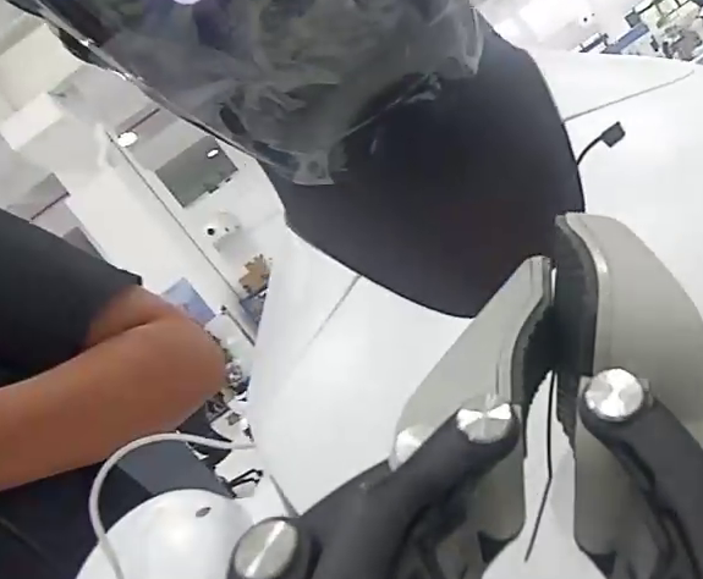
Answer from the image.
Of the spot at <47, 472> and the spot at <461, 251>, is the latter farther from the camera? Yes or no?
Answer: No
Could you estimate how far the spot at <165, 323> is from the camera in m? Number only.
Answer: 0.525
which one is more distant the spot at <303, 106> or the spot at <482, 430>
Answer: spot at <303, 106>
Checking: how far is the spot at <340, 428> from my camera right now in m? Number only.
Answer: 0.265
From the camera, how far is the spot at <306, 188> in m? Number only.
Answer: 0.264
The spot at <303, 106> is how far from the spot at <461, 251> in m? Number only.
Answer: 0.081
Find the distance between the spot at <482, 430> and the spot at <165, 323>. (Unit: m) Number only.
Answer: 0.470
